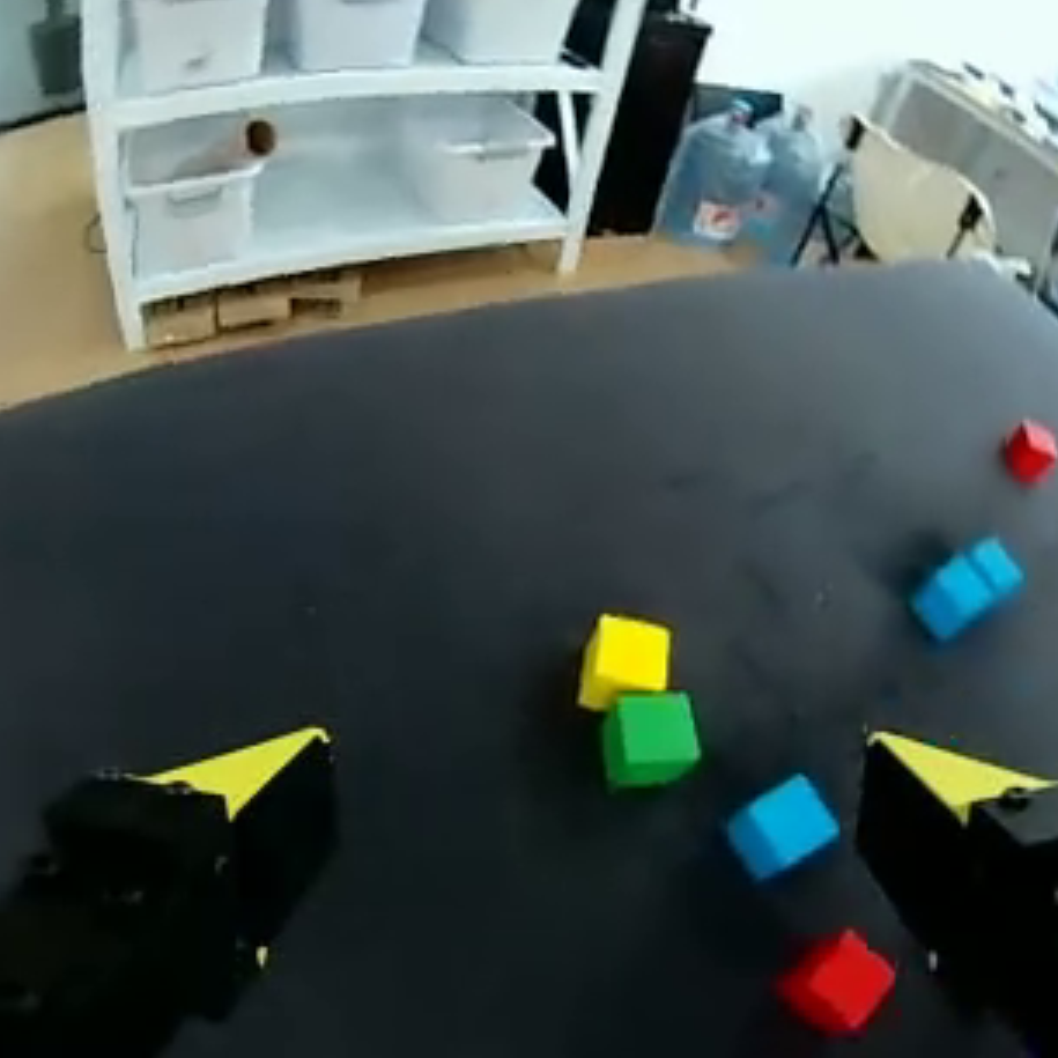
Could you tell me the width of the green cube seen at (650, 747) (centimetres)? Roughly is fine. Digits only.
4

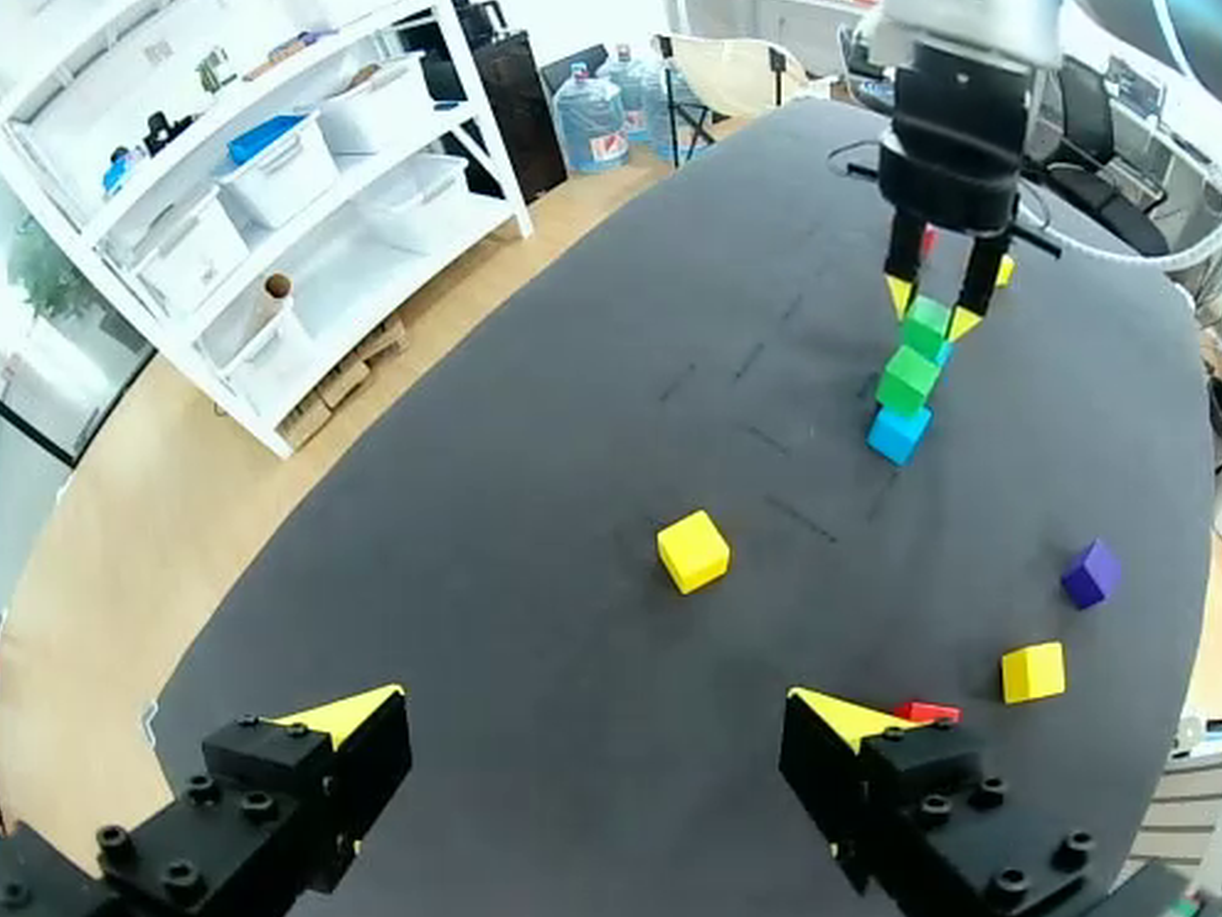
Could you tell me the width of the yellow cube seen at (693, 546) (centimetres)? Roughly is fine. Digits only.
3

